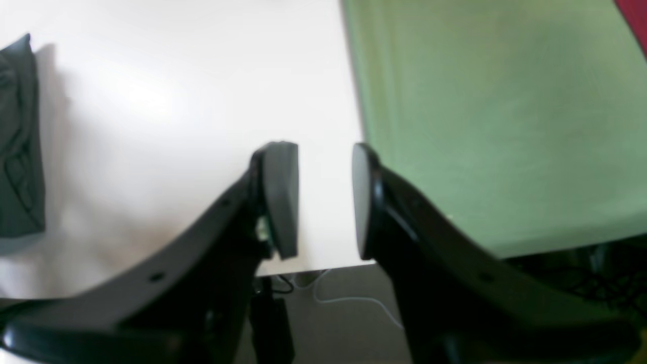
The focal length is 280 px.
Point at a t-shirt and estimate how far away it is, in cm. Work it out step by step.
Pixel: (18, 141)
Edge pixels: (22, 36), (22, 247)
Span in pixels = 247 − 36 = 211 px
True span ≈ 20.7 cm
Depth = focal length × true span ÷ span in pixels = 280 × 20.7 ÷ 211 = 27.5 cm
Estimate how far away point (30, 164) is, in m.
0.255
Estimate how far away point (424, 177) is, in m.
0.200
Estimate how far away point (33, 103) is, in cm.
26.0
